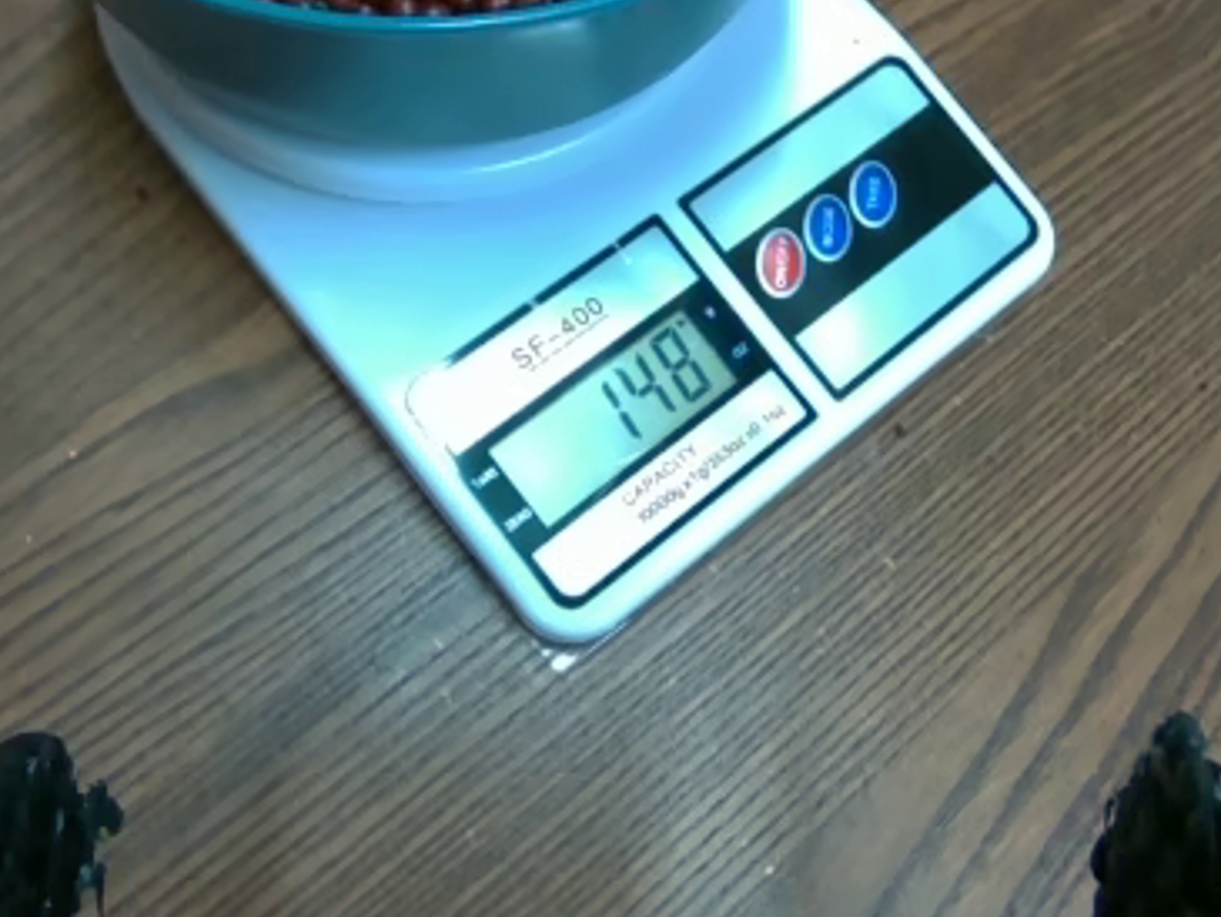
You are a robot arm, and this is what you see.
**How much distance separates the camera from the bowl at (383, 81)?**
The bowl at (383, 81) sits about 169 millimetres away.

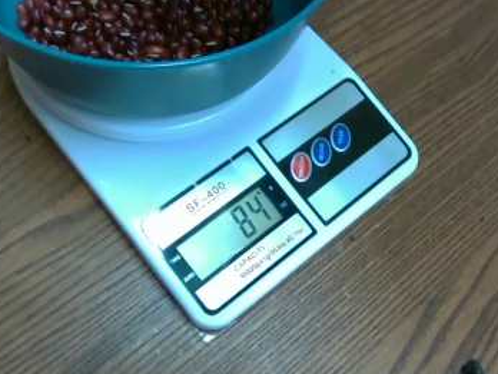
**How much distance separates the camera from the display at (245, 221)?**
The display at (245, 221) sits about 226 millimetres away.

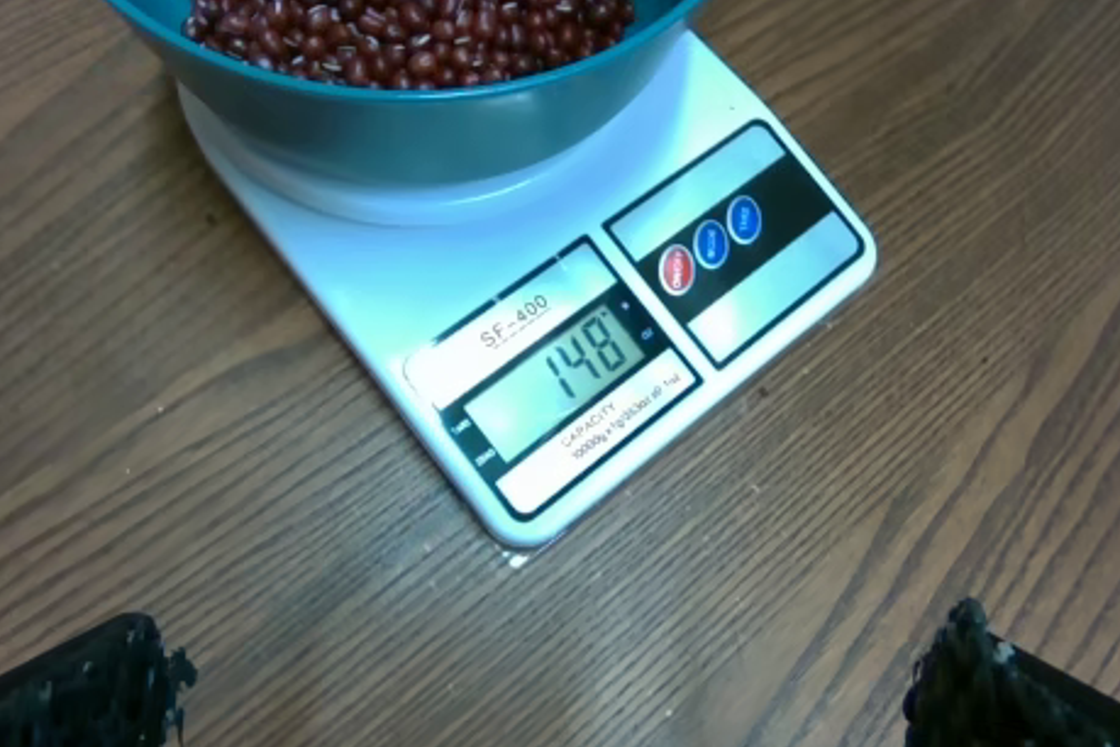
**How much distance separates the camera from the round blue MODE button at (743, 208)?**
The round blue MODE button at (743, 208) sits about 246 millimetres away.

